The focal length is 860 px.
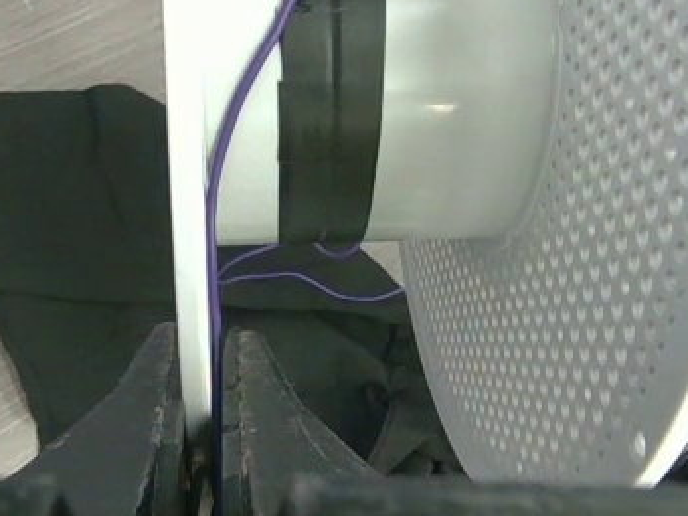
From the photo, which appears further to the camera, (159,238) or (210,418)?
(159,238)

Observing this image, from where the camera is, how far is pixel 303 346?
565mm

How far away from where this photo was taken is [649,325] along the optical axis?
13.1 centimetres

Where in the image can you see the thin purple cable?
(222,133)

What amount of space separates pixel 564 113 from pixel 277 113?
52mm

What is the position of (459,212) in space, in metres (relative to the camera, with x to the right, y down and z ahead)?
(0.023, -0.009, 0.181)

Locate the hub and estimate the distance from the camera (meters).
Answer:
(428, 54), 0.167 meters

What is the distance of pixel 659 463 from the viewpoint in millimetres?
130

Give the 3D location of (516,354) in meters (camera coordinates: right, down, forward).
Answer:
(0.033, 0.019, 0.173)

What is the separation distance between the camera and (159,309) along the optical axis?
542 millimetres

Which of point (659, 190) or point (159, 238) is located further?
point (159, 238)

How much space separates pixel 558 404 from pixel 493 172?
0.152ft

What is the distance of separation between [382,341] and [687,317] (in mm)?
474

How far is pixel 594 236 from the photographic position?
149 millimetres

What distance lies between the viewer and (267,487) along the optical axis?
0.075 meters

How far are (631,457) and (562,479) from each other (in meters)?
0.022

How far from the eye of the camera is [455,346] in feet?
0.664

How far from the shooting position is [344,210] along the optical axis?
0.577ft

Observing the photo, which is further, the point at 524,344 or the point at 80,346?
the point at 80,346
